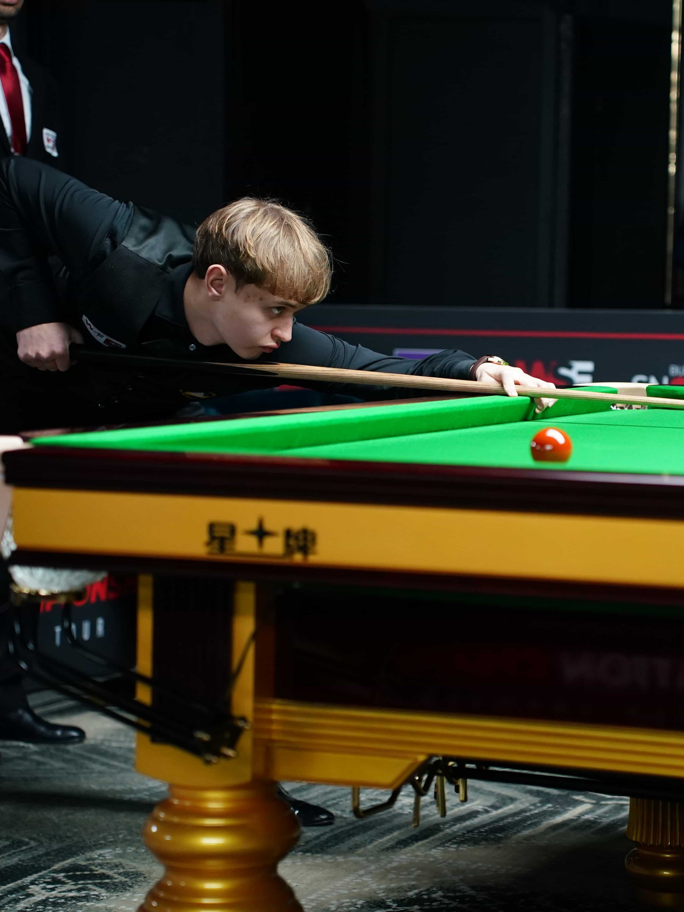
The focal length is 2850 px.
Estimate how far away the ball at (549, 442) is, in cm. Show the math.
Edges: (530, 445), (572, 445)
True size ~ 5.1 cm
Size in pixels = 572 - 530 = 42 px
Depth = focal length * true size / size in pixels = 2850 * 5.1 / 42 = 346.1 cm
